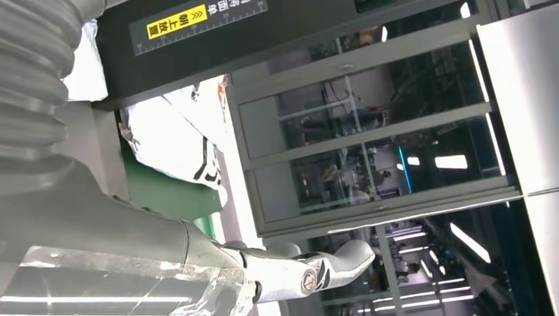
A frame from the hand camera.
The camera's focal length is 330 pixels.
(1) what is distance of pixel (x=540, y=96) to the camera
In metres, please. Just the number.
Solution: 2.031
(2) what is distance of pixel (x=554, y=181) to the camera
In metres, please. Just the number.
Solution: 2.023
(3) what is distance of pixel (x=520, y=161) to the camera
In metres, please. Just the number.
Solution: 2.080
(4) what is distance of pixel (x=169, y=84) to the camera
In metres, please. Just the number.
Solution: 0.463
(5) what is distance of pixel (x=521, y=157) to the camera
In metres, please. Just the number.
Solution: 2.077
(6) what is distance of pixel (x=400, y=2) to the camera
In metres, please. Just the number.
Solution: 0.380
